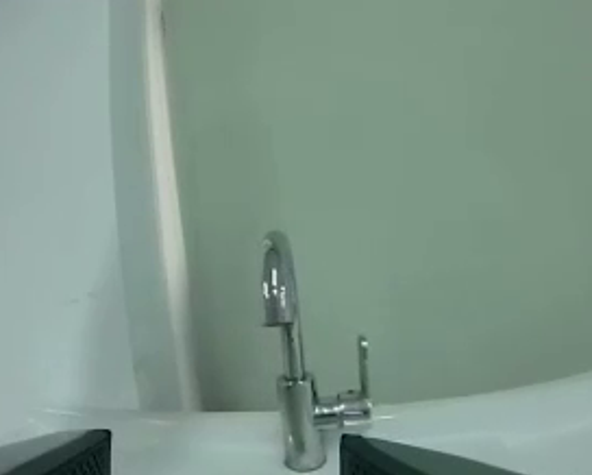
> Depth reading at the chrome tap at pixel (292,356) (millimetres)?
Around 338 millimetres
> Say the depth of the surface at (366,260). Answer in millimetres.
Around 546 millimetres
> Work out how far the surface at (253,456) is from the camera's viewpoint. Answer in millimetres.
Around 346 millimetres
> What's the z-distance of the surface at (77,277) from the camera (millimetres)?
Around 471 millimetres
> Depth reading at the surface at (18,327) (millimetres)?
Around 491 millimetres
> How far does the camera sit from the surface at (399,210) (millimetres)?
Around 548 millimetres
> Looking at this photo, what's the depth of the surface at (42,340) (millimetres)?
Around 474 millimetres
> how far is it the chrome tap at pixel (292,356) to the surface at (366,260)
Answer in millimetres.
Around 255 millimetres
